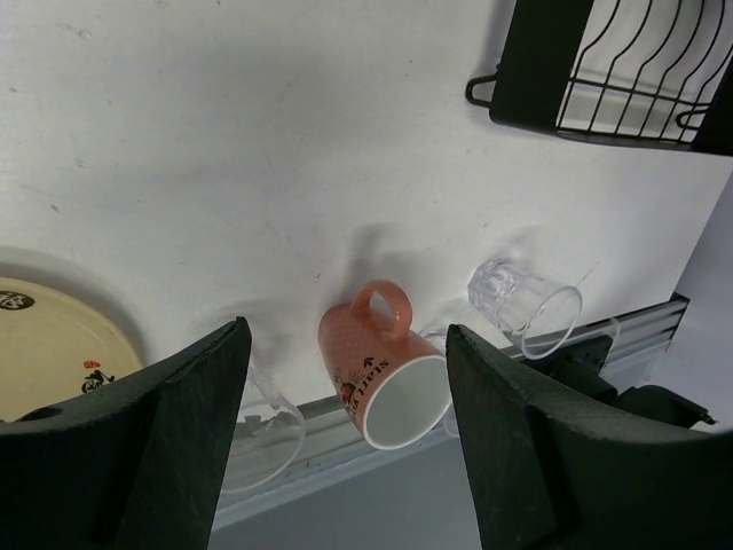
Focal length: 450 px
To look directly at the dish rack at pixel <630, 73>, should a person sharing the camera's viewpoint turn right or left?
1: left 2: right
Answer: 2: right
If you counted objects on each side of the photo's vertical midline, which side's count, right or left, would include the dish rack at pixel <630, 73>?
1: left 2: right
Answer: 2: right
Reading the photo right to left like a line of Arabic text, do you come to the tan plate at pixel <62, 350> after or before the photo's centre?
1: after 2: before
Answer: 1: after
